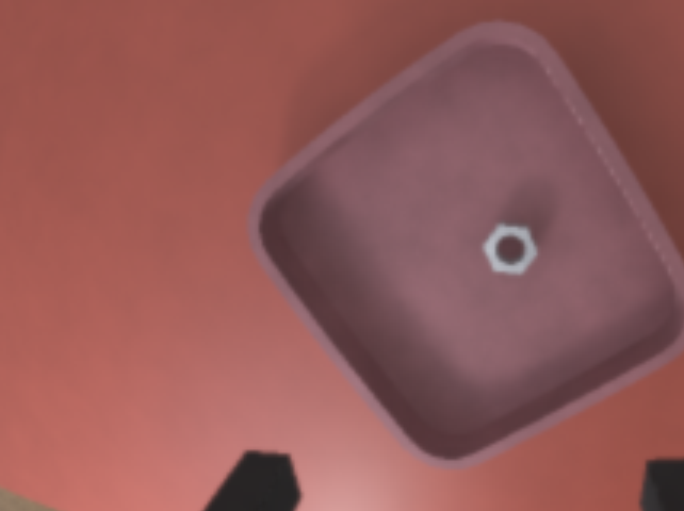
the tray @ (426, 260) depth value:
311 mm
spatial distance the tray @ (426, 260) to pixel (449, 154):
62 mm
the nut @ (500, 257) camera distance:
288 mm
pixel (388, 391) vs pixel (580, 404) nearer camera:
pixel (580, 404)
